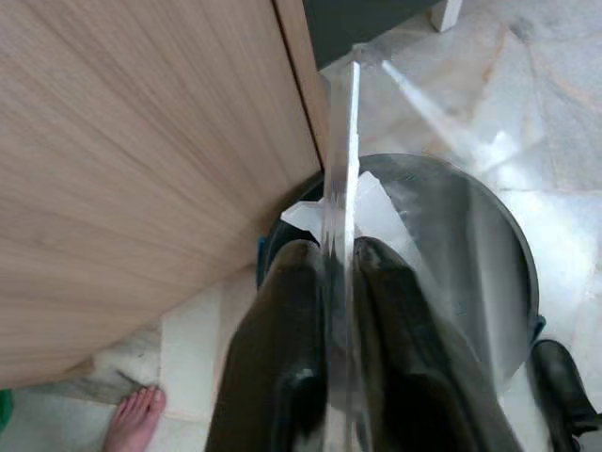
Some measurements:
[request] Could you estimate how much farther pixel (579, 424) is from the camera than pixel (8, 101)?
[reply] 348 millimetres
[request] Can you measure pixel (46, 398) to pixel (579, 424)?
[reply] 943 millimetres
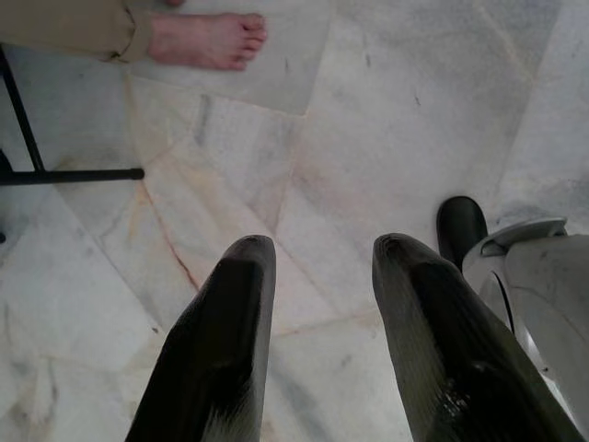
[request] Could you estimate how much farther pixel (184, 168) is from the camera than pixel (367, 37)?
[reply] 124 millimetres
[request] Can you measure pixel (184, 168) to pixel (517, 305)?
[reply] 627 millimetres
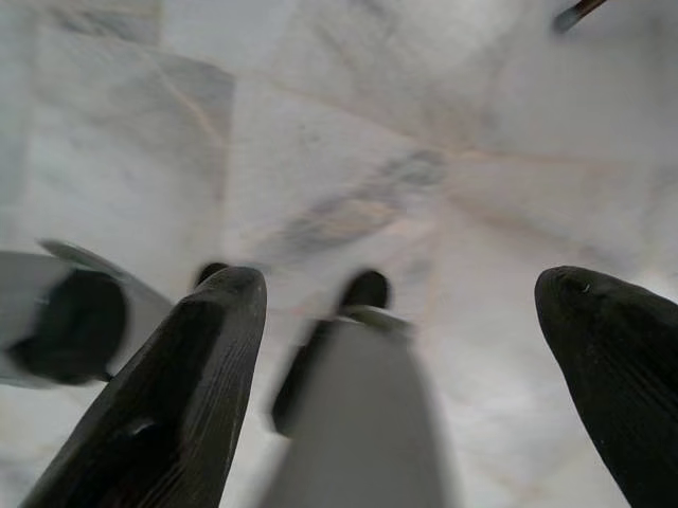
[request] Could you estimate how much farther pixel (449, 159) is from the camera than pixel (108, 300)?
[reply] 321 millimetres
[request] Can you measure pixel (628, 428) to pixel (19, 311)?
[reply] 321 millimetres
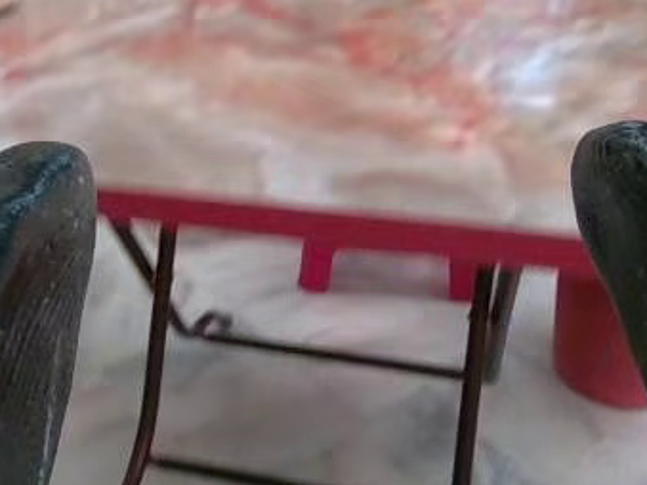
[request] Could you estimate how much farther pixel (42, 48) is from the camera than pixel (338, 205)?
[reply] 151 millimetres
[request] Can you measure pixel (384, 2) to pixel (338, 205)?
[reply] 271 millimetres
